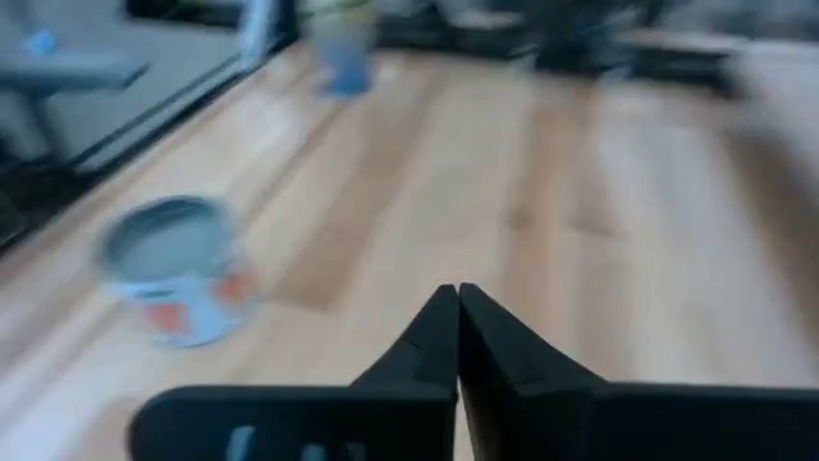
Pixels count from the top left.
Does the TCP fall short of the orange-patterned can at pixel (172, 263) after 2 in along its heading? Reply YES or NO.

YES.

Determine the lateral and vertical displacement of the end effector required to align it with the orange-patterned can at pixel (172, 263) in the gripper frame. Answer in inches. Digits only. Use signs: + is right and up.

-5.2, -1.3

